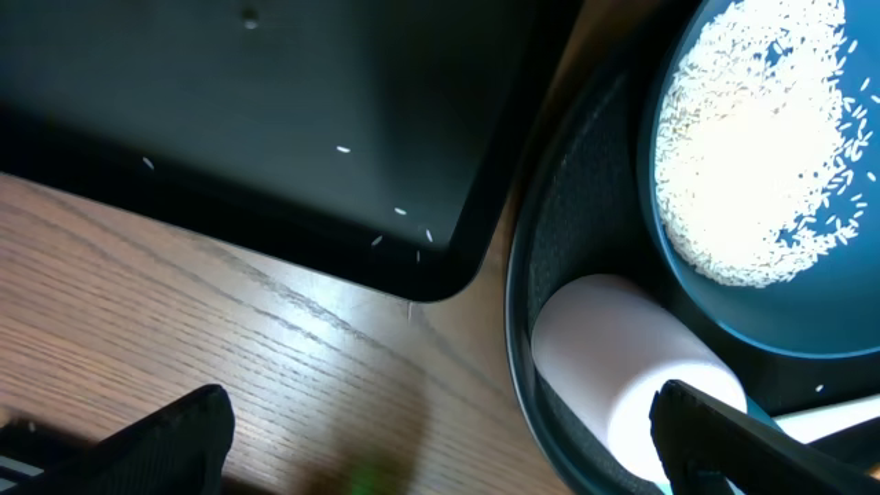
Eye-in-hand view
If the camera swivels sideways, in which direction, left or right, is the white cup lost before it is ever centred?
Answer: left
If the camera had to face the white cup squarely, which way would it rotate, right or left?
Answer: right
